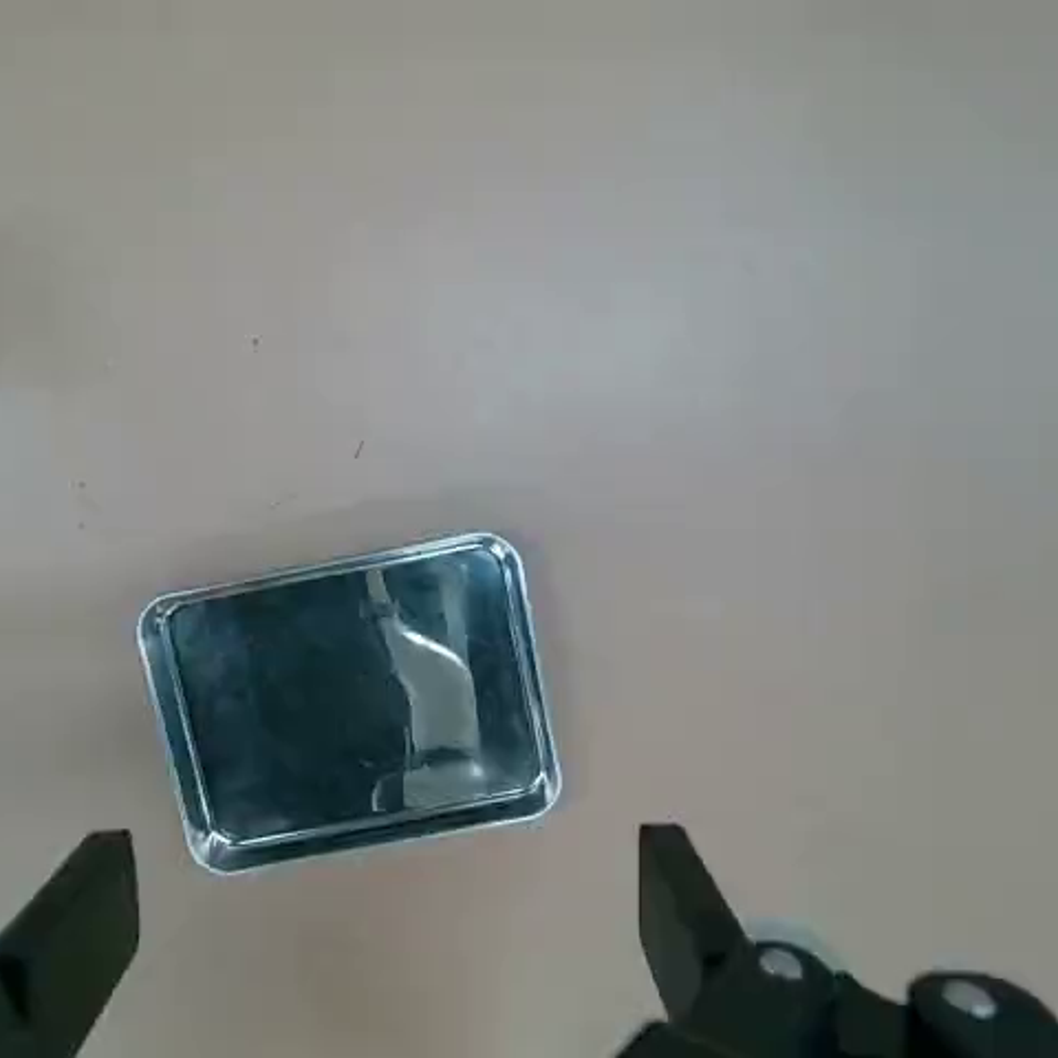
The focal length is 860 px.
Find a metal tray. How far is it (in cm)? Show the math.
Location: (347, 704)
Endpoints: (163, 737), (538, 669)
Span in the image = sqrt((538 - 163)^2 + (737 - 669)^2) = 381 px
Physical span: about 26.8 cm
Distance from the camera = focal length * physical span / span in the image = 860 * 26.8 / 381 = 60.5 cm
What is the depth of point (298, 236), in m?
0.57
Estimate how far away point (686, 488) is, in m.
0.58
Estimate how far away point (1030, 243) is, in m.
0.56
